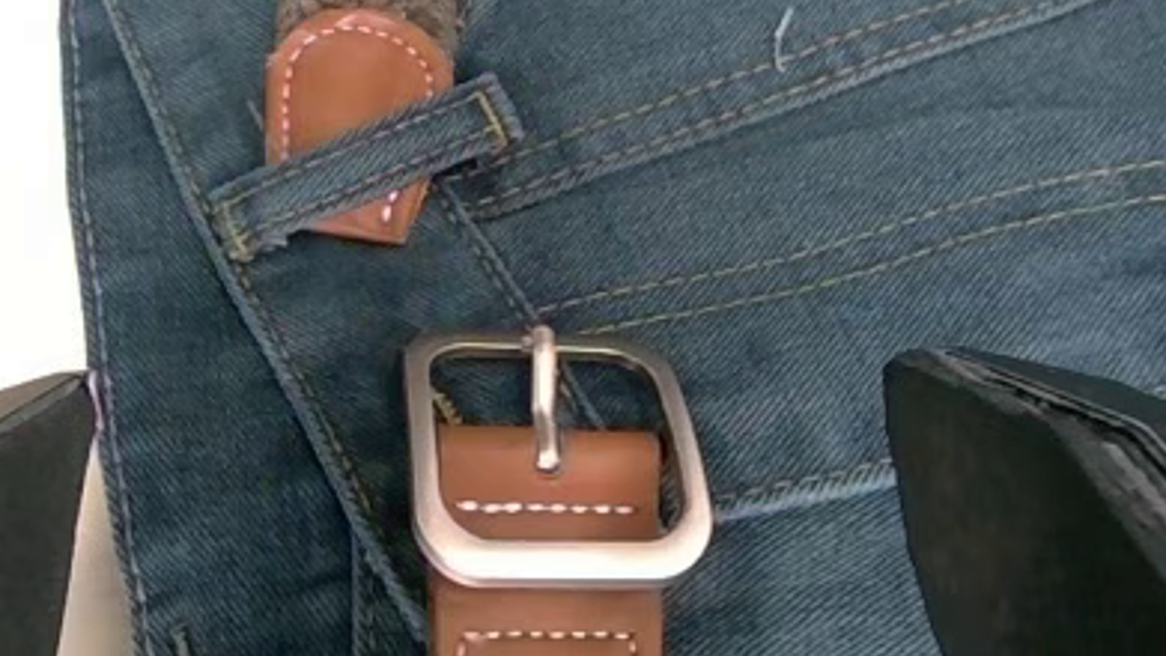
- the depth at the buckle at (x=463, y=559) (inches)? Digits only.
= 5.5
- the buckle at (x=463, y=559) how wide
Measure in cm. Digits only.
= 3.7
